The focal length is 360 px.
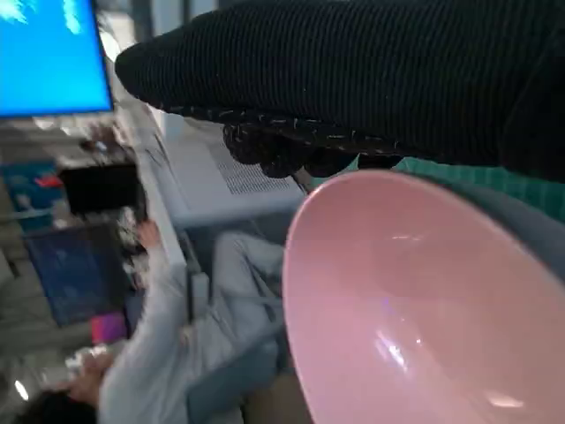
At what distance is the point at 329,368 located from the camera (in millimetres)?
145

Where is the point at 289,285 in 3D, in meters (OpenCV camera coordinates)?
(0.003, 0.030, 0.142)

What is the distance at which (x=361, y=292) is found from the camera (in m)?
0.144

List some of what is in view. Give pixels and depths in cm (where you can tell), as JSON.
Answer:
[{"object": "bowl", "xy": [415, 300], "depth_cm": 13.8}, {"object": "glove", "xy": [370, 79]}]

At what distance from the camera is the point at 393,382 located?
0.142m

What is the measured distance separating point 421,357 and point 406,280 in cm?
3.3

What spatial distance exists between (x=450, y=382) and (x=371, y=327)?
0.034 metres

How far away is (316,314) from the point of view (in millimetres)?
146

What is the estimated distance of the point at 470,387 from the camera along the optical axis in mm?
125

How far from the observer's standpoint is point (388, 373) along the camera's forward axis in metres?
0.144

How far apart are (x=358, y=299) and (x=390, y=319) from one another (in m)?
0.016

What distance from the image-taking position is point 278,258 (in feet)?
3.652

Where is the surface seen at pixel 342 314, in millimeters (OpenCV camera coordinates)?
(25, 43, 147)

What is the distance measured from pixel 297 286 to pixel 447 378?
66 mm

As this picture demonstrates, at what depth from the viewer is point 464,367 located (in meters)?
0.127
